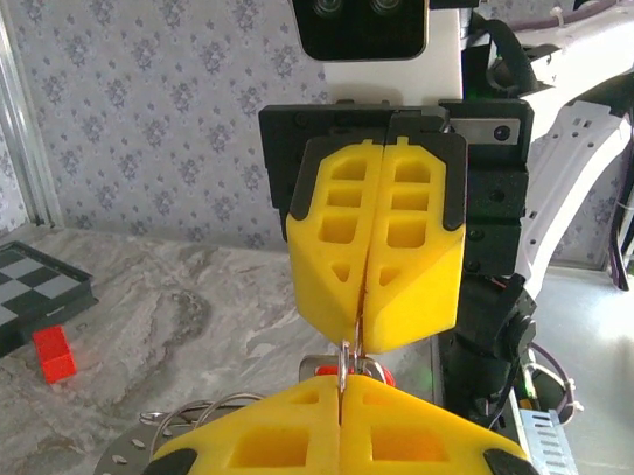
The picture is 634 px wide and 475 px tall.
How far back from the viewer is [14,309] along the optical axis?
55.0cm

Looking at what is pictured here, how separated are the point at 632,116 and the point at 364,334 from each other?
1.437 feet

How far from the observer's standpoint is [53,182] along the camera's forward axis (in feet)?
2.889

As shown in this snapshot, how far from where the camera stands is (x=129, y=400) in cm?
48.4

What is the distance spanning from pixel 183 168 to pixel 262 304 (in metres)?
0.323

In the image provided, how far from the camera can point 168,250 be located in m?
0.763

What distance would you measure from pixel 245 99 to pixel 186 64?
10.9 centimetres

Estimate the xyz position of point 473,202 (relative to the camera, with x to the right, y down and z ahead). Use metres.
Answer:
(0.061, -0.014, 0.175)

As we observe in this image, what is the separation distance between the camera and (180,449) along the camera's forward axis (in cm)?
6.5

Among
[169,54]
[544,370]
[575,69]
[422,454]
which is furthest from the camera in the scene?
[169,54]

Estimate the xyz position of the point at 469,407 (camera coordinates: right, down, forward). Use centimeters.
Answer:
(15.7, 17.4, 46.4)

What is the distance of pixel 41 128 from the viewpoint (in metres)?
0.835

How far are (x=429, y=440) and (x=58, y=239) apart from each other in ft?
2.789

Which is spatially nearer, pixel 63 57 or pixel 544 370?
pixel 544 370

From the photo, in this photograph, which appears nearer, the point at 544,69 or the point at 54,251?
the point at 544,69

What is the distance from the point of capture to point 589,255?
2.437 feet

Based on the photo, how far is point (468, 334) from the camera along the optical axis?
17.22 inches

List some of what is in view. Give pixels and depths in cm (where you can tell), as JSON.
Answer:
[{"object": "red brick", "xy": [53, 354], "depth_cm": 50.2}, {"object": "key", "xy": [355, 362]}]
